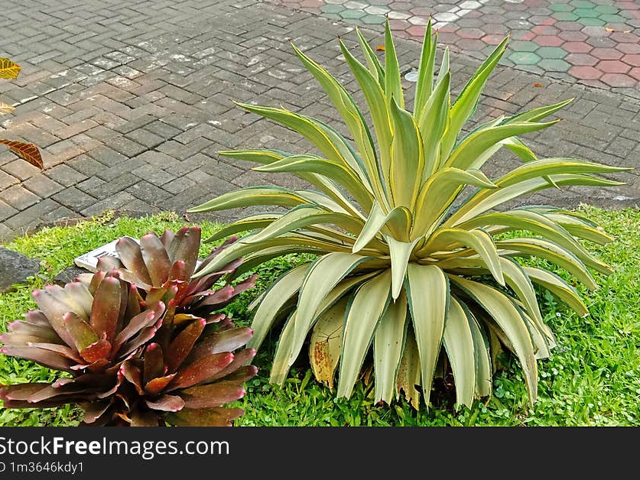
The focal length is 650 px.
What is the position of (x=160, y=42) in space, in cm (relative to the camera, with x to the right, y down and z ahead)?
(-167, -207, 678)

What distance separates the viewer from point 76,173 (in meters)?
4.82

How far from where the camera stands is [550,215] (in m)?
2.77

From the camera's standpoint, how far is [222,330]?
8.56 ft

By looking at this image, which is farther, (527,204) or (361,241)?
(527,204)

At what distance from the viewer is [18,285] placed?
10.8ft

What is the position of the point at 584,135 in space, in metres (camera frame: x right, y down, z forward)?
(2.09, -0.83, 5.10)

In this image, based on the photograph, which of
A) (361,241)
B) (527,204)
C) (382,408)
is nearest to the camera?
(361,241)

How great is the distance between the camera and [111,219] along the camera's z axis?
420 centimetres

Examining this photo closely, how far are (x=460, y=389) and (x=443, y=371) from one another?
10.9 inches

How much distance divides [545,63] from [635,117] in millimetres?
1169

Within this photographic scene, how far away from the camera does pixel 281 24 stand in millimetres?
7092

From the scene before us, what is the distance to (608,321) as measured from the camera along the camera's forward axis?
3006 millimetres

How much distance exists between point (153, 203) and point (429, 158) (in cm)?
252

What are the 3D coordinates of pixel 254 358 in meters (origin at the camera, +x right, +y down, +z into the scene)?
(-0.28, 0.51, 2.76)

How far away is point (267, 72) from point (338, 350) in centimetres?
415

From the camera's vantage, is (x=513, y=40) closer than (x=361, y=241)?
No

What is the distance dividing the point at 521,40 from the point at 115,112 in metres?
4.06

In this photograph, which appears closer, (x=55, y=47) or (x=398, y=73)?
(x=398, y=73)

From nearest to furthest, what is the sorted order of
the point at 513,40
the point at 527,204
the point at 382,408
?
the point at 382,408 < the point at 527,204 < the point at 513,40

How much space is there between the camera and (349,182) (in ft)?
8.62
